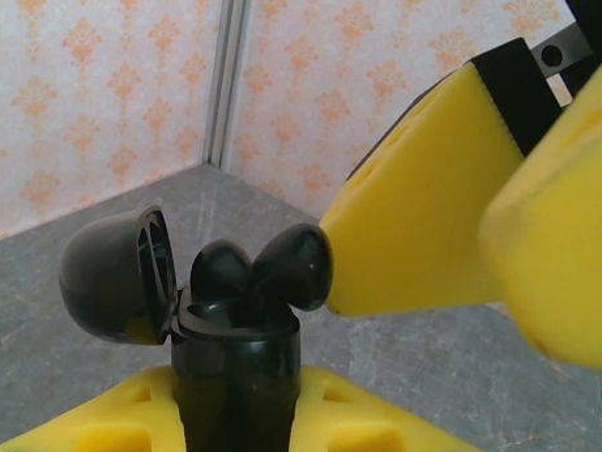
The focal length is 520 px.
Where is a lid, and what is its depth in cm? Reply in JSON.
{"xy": [119, 290], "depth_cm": 7.1}
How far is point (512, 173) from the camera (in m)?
0.111
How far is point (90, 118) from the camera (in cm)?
70.4
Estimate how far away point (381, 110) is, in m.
0.732
